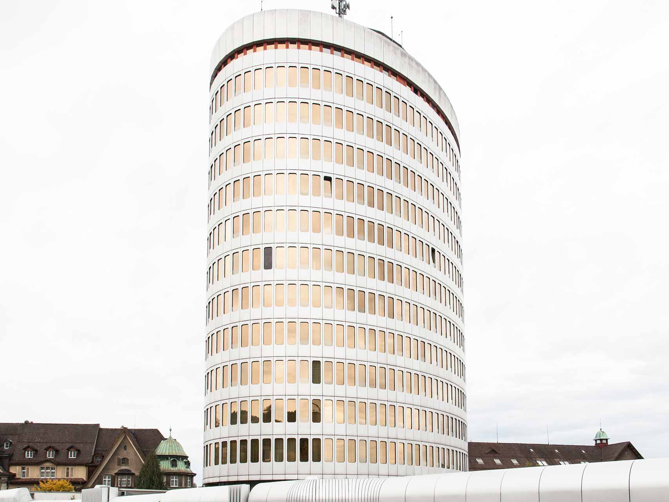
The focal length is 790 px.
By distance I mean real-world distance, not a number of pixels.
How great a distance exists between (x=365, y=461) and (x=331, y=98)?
115 feet

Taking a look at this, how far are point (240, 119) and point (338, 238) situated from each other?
50.7 ft

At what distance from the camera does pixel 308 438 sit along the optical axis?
71076 mm

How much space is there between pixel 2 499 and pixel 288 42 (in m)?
51.3

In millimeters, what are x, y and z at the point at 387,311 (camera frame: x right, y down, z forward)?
(5285, 5964, 78661)

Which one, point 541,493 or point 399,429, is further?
point 399,429

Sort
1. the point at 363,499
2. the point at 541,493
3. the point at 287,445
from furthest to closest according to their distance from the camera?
1. the point at 287,445
2. the point at 363,499
3. the point at 541,493

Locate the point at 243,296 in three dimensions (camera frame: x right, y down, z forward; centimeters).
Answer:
(-858, 429, 7461)

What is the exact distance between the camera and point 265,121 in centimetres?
7710

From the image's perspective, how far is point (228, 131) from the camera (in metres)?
79.4

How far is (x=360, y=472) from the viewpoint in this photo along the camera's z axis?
7280 centimetres

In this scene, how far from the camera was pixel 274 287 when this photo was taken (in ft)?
242

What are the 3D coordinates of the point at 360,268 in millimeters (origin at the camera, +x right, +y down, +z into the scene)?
(2506, 1651, 76863)

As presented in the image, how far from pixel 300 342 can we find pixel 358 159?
63.1 ft

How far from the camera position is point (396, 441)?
76533 millimetres

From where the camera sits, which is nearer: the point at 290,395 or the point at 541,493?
the point at 541,493

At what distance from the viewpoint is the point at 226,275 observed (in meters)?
76.7

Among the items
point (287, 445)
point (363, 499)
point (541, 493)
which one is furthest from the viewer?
point (287, 445)

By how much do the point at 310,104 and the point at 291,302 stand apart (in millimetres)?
19543

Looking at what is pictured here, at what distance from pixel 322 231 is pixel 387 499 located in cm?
4070

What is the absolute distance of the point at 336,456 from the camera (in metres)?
71.5

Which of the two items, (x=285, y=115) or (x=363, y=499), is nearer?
(x=363, y=499)

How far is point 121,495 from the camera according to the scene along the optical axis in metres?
65.3
